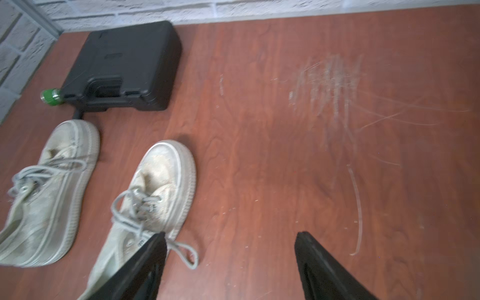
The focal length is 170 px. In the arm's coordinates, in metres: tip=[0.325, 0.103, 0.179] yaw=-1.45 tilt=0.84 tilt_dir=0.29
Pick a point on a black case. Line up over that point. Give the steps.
Black case: at (124, 70)
Going straight down, the gripper lands at: (253, 227)
Error right in the picture ~ -0.234 m
Error up in the picture ~ 0.256 m
Picture right, in the arm's axes = (cos(yaw), sin(yaw)) = (cos(-1.45), sin(-1.45)) = (0.121, -0.993)
Picture up, in the arm's axes = (-sin(yaw), cos(yaw)) = (0.993, 0.121)
Move = error right * picture right + error up * picture up = -0.234 * (0.121, -0.993) + 0.256 * (0.993, 0.121) = (0.226, 0.263) m
New position = tip + move = (0.325, 0.103) + (0.226, 0.263) = (0.551, 0.366) m
Length of the move = sqrt(0.226**2 + 0.263**2) = 0.347 m
Lined up before the move (within 0.02 m)? 0.347 >= 0.02, so no
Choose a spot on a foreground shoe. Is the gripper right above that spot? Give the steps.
Foreground shoe: at (37, 234)
Going straight down, the gripper lands at: (253, 227)
Error right in the picture ~ -0.330 m
Error up in the picture ~ -0.016 m
Picture right, in the arm's axes = (cos(yaw), sin(yaw)) = (cos(-1.45), sin(-1.45)) = (0.121, -0.993)
Picture up, in the arm's axes = (-sin(yaw), cos(yaw)) = (0.993, 0.121)
Move = error right * picture right + error up * picture up = -0.330 * (0.121, -0.993) + (-0.016) * (0.993, 0.121) = (-0.056, 0.326) m
New position = tip + move = (0.325, 0.103) + (-0.056, 0.326) = (0.269, 0.429) m
Length of the move = sqrt((-0.056)**2 + 0.326**2) = 0.331 m
Lined up (within 0.02 m)? 0.331 >= 0.02, so no
